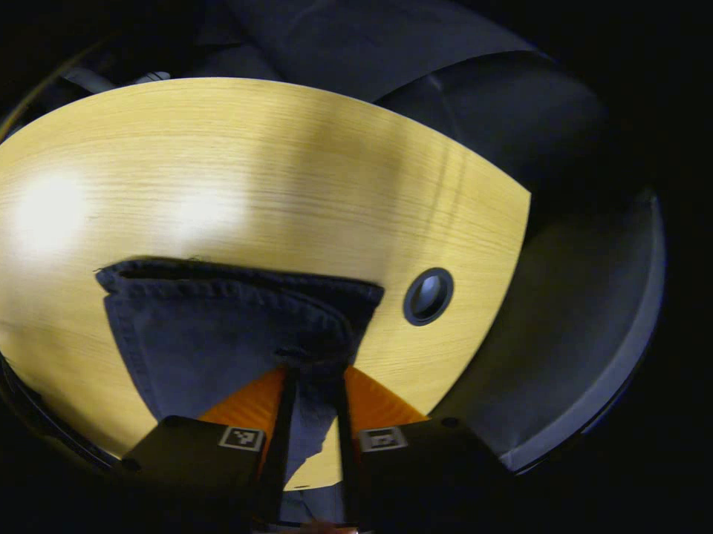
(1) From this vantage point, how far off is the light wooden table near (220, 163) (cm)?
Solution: 11.4
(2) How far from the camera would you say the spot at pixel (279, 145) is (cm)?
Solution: 12.4
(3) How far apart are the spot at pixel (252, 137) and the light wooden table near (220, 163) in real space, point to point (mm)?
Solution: 27
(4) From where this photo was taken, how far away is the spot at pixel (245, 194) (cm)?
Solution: 12.8
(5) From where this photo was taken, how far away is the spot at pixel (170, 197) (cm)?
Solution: 10.6
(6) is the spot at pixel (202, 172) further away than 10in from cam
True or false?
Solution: false
